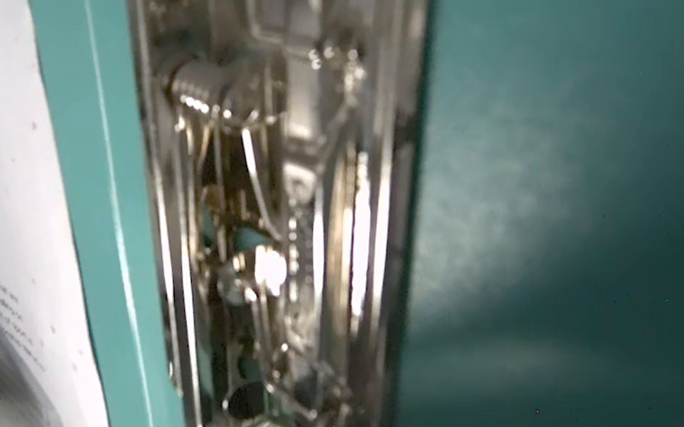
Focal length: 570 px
Prompt: What's the camera depth reading for point (470, 100)? Reply in plain English.
Response: 2 inches from the camera.

Prompt: Can you tell how far point (224, 194) is from the camera? Reply in plain English.
Response: Estimated at 3 inches.

Prompt: Given point (89, 297) and point (670, 280), return the one farther from the camera. Reply in plain English.
Response: Point (89, 297) is more distant.

Prompt: What is the distance between the camera and point (567, 333)? Reply in plain English.
Response: Around 2 inches.

Prompt: Is point (85, 175) nearer the camera than point (257, 100), or is it the reverse? Reply in plain English.
Response: Pretty sure it's point (257, 100).

